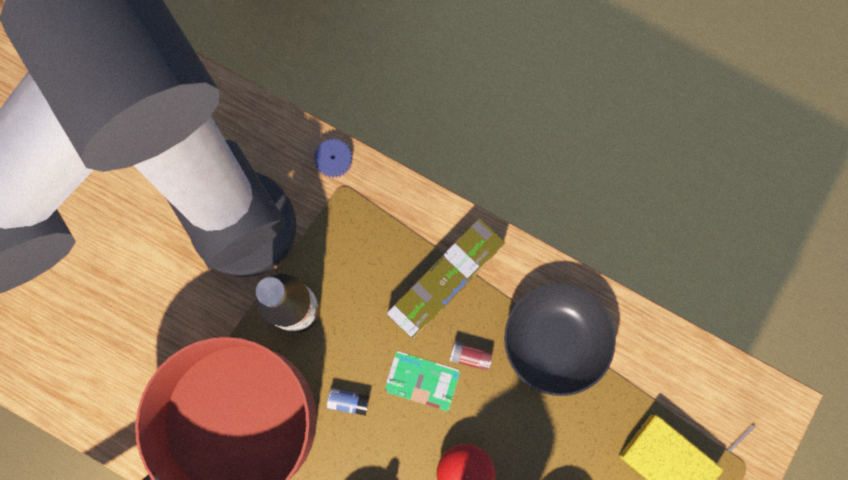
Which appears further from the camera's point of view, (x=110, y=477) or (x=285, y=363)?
(x=110, y=477)

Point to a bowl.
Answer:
[560, 339]

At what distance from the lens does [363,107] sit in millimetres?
2033

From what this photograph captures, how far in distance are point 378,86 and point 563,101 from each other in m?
0.401

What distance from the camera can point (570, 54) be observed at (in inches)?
80.91

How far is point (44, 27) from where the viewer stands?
1.988 ft

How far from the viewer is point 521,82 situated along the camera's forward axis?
6.707 feet

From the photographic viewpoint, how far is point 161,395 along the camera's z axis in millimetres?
1158

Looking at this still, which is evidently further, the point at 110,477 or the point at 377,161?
the point at 110,477

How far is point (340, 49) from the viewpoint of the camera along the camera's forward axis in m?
2.053

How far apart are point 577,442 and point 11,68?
0.901 metres

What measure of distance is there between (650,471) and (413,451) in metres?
0.295

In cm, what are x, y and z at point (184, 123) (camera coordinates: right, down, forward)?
(-16.9, -8.2, 66.7)

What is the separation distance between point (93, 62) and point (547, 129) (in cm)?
151.3

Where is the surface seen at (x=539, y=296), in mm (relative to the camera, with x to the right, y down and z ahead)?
(148, 72, 1205)

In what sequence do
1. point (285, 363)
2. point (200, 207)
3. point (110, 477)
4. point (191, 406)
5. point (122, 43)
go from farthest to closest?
point (110, 477), point (191, 406), point (285, 363), point (200, 207), point (122, 43)

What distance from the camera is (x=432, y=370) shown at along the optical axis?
1211mm

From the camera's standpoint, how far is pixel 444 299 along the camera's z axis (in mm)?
1190

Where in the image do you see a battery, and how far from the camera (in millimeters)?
[348, 401], 1180 millimeters
